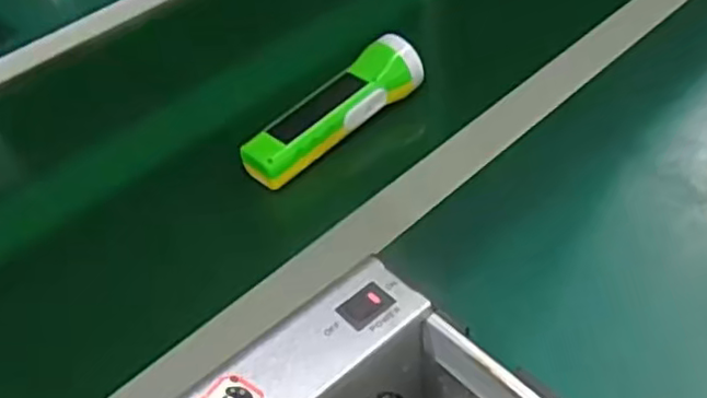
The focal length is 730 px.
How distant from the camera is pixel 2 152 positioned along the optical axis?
87.1 cm

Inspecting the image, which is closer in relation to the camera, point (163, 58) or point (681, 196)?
point (681, 196)

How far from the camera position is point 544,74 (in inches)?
25.16

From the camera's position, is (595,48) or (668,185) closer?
(668,185)

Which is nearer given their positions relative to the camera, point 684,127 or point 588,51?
point 684,127

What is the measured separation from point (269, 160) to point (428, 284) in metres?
0.160

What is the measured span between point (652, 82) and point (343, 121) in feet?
0.864

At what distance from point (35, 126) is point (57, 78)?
0.054 m

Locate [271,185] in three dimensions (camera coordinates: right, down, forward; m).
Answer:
(-0.064, -0.011, 0.574)

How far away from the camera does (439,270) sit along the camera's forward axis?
0.497 metres

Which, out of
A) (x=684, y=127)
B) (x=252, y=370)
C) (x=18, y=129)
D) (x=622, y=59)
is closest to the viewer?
(x=252, y=370)

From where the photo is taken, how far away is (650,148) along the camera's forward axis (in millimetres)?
559

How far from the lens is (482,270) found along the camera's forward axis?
0.503 m

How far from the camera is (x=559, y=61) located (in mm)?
646

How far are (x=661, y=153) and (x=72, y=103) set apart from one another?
56.5cm

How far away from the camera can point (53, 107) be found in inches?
29.47

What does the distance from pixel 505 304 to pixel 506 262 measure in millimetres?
31

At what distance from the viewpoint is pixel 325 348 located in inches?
11.19

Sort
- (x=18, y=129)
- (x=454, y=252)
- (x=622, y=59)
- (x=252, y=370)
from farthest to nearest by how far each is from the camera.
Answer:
1. (x=18, y=129)
2. (x=622, y=59)
3. (x=454, y=252)
4. (x=252, y=370)

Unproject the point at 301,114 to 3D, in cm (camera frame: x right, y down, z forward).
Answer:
(-4.2, -6.9, 59.1)

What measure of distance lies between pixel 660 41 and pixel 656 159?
0.155 meters

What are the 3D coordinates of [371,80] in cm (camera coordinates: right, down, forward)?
(1.5, -9.9, 60.7)

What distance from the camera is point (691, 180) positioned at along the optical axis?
0.527m
